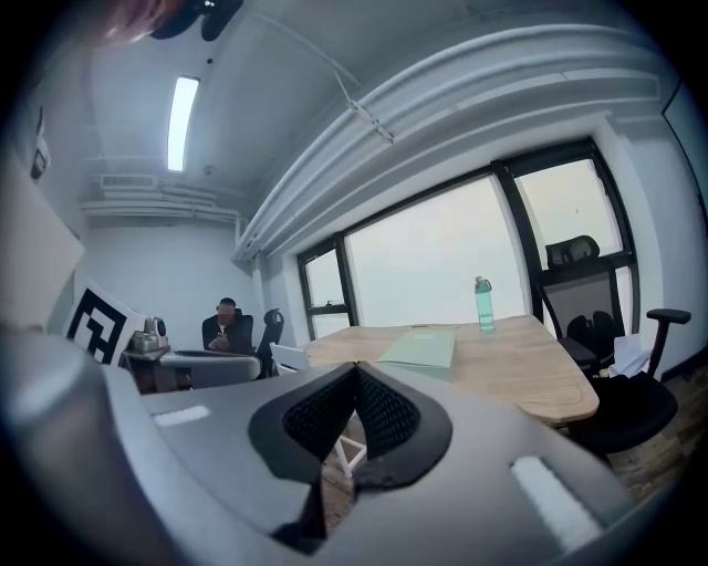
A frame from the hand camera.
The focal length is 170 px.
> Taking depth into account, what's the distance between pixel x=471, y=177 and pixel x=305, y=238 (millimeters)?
1787 mm
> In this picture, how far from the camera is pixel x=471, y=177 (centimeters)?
99.6 cm
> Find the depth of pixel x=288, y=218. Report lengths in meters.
1.700 m
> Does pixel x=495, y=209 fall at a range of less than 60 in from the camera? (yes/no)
yes
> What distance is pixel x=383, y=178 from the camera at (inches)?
47.4 in
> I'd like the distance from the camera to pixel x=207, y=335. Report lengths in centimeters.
133.0 cm
